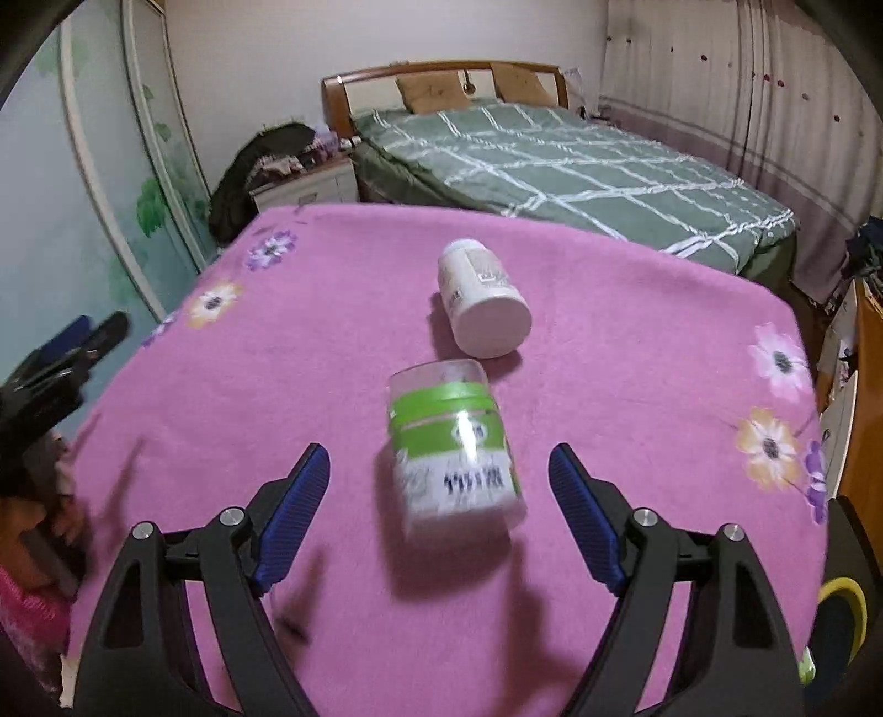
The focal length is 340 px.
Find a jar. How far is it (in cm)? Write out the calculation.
Pixel: (453, 442)
Endpoints: (395, 460), (507, 441)
Size in pixels = √((507 - 395)² + (460 - 441)²) = 114 px
Real size ≈ 4.5 cm
Distance = focal length · real size / size in pixels = 340 · 4.5 / 114 = 13.4 cm
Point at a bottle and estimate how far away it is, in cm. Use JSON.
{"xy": [483, 301], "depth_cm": 18.6}
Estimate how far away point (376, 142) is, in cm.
153.7
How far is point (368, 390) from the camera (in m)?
0.20
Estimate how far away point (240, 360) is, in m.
0.24
